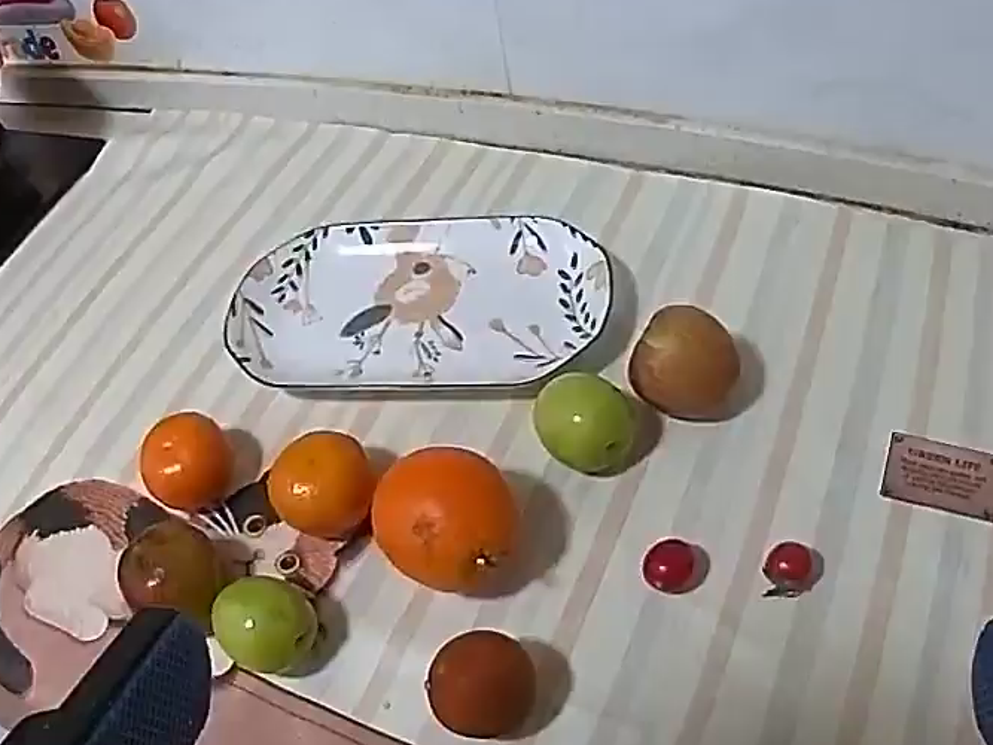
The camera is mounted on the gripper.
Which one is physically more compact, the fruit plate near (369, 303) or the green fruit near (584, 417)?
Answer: the green fruit
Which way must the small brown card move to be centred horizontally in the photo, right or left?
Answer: left
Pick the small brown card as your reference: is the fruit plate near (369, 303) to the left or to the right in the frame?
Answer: left
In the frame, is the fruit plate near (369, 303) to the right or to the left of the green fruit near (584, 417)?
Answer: left
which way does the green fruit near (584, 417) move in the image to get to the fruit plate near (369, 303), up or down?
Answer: up
